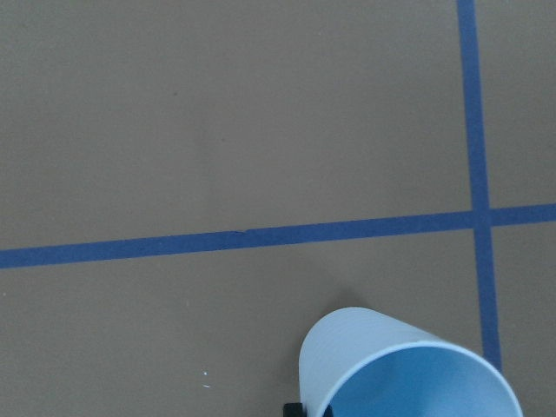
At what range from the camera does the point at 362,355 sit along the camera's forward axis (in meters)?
0.171

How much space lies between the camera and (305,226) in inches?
8.76

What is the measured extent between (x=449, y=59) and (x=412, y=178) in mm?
70

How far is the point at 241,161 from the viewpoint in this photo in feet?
0.727

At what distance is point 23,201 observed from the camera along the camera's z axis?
0.218 meters

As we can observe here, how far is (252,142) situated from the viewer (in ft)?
0.728

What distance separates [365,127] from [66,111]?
163 mm

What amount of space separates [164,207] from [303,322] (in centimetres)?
9.9

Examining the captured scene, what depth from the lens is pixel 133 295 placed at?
0.721ft

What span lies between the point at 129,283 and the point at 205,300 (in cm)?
4.2

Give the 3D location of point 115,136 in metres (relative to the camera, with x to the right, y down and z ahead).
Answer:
(-0.088, -0.040, 0.219)

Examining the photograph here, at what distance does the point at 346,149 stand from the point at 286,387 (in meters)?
0.136

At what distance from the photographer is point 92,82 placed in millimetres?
219

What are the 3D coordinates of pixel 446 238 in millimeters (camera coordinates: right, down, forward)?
(94, 16, 226)

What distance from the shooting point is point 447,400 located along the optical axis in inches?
7.86

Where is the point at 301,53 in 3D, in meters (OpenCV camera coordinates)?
(0.013, -0.087, 0.223)

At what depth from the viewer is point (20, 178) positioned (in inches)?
8.56

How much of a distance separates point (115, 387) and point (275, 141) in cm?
16.1
